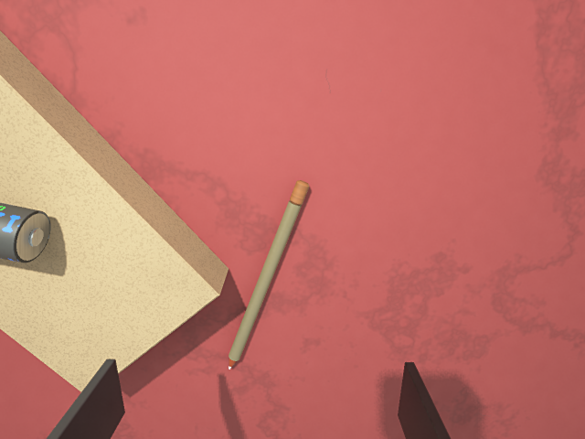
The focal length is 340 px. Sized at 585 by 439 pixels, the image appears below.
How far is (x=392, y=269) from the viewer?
0.620 feet

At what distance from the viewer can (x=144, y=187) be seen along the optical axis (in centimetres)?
16.4

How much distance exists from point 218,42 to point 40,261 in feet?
0.41

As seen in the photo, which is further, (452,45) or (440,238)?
(440,238)

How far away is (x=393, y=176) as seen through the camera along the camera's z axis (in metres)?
0.17

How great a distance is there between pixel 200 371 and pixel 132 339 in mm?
59

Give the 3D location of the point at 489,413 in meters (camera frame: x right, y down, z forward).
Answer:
(0.130, 0.128, 0.222)

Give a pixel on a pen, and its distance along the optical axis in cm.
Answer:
[269,270], 17.8 cm

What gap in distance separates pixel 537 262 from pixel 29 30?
281mm

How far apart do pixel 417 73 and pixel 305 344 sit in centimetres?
15.8

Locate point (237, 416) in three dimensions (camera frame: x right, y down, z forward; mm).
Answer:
(-35, 125, 214)

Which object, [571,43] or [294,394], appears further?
[294,394]

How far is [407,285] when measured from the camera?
0.19 m

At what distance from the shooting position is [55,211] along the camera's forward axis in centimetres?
14.1

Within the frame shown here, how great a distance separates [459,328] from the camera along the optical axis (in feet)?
0.66

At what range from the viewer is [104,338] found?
15.9 centimetres

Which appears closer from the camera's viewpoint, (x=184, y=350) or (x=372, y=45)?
(x=372, y=45)

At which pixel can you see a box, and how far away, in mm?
[97, 241], 145 mm

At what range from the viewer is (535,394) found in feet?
0.72
